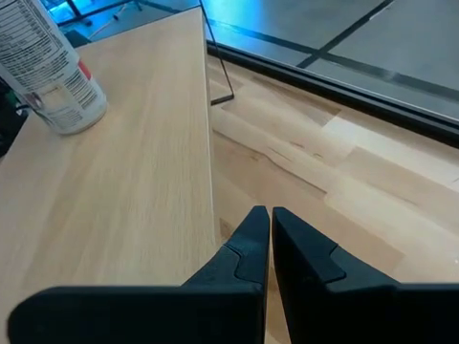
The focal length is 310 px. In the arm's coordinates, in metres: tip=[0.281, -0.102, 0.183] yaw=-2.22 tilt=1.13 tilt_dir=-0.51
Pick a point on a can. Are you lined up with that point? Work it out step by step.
Can: at (9, 28)
Going straight down, the gripper lands at: (296, 272)
Offset right in the picture ≈ -0.158 m
Offset up in the picture ≈ 0.146 m
Picture right, in the arm's axes = (cos(yaw), sin(yaw)) = (cos(-2.22), sin(-2.22)) = (-0.605, -0.797)
Picture up, in the arm's axes = (-sin(yaw), cos(yaw)) = (0.797, -0.605)
Move = offset right × picture right + offset up × picture up = -0.158 × (-0.605, -0.797) + 0.146 × (0.797, -0.605) = (0.212, 0.038) m
New position = tip + move = (0.281, -0.102) + (0.212, 0.038) = (0.493, -0.064) m
Distance to move = √(0.212² + 0.038²) = 0.215 m
Lined up (within 0.02 m)? 0.215 ≥ 0.02, so no
